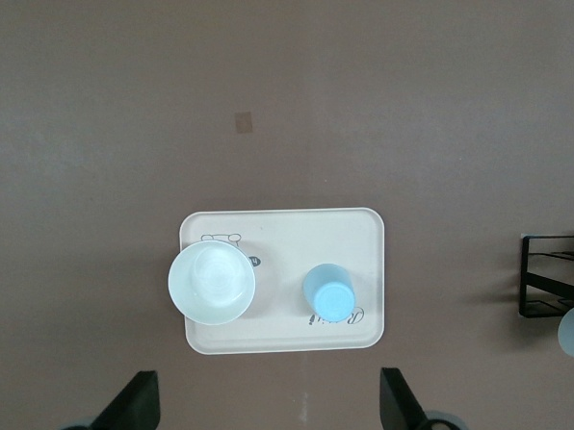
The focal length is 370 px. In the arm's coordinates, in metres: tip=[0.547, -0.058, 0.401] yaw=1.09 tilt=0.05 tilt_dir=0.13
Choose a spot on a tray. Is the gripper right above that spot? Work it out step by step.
Tray: pixel (284, 242)
Where the gripper would land: (280, 241)
Offset right in the picture ≈ 0.005 m
Offset up in the picture ≈ -0.002 m
Picture right, in the arm's axes = (cos(yaw), sin(yaw)) = (cos(1.09), sin(1.09)) = (0.462, 0.887)
Picture up, in the arm's axes = (-sin(yaw), cos(yaw)) = (-0.887, 0.462)
Move = offset right × picture right + offset up × picture up = 0.005 × (0.462, 0.887) + (-0.002) × (-0.887, 0.462) = (0.004, 0.004) m
Target = tip + move = (0.547, -0.058) + (0.004, 0.004) = (0.551, -0.054) m
Length of the move = √(0.004² + 0.004²) = 0.006 m
Lined up (within 0.02 m)? 0.006 < 0.02, so yes
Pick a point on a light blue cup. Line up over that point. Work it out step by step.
Light blue cup: pixel (326, 284)
Where the gripper would land: (280, 241)
Offset right in the picture ≈ 0.060 m
Offset up in the picture ≈ -0.045 m
Picture right, in the arm's axes = (cos(yaw), sin(yaw)) = (cos(1.09), sin(1.09)) = (0.462, 0.887)
Picture up, in the arm's axes = (-sin(yaw), cos(yaw)) = (-0.887, 0.462)
Move = offset right × picture right + offset up × picture up = 0.060 × (0.462, 0.887) + (-0.045) × (-0.887, 0.462) = (0.068, 0.032) m
Target = tip + move = (0.547, -0.058) + (0.068, 0.032) = (0.615, -0.026) m
Length of the move = √(0.068² + 0.032²) = 0.075 m
Lined up before moving (within 0.02 m)? 0.075 ≥ 0.02, so no
